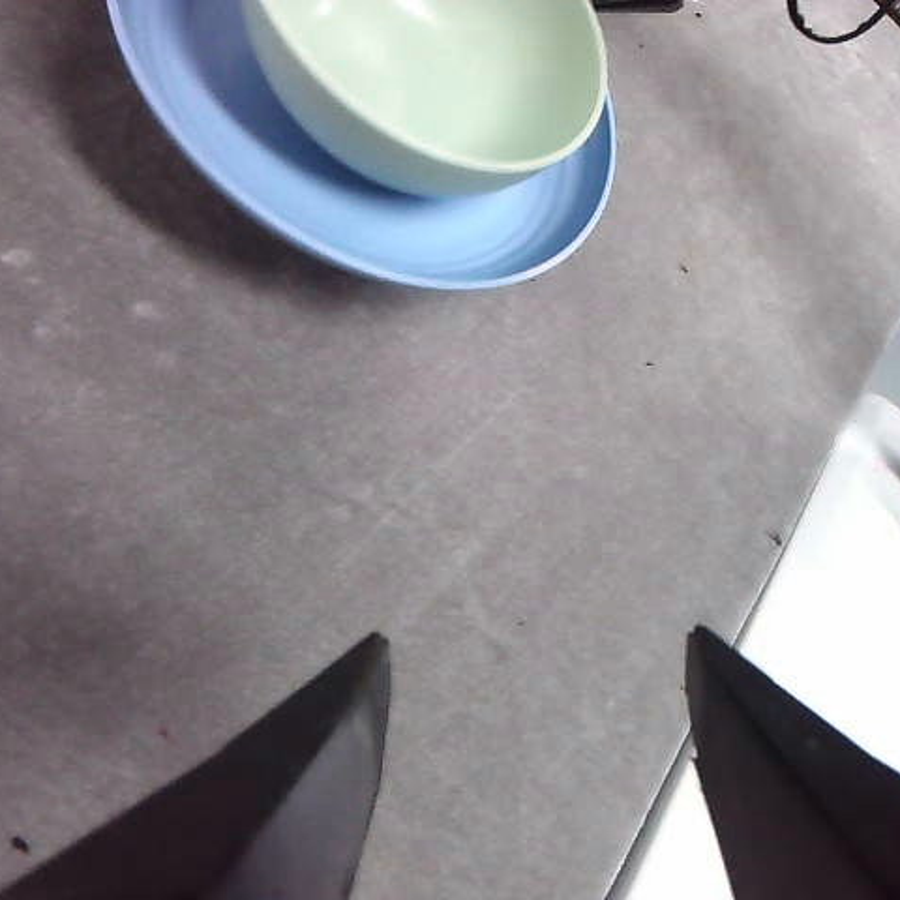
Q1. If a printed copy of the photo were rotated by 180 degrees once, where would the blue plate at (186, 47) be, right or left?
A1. Right.

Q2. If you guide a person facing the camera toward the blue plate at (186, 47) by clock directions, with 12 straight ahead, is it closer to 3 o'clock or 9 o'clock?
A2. 3 o'clock.

